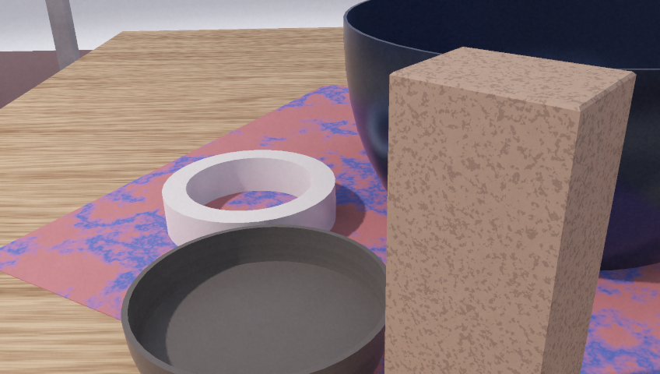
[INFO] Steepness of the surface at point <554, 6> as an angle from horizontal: 88 deg
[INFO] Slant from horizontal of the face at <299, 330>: 0 deg
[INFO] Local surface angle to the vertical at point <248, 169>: 0 deg
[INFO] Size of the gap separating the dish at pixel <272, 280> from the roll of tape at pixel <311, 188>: 0.6cm
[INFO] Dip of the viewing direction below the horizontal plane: 25 deg
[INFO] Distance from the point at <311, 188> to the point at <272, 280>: 7.3cm
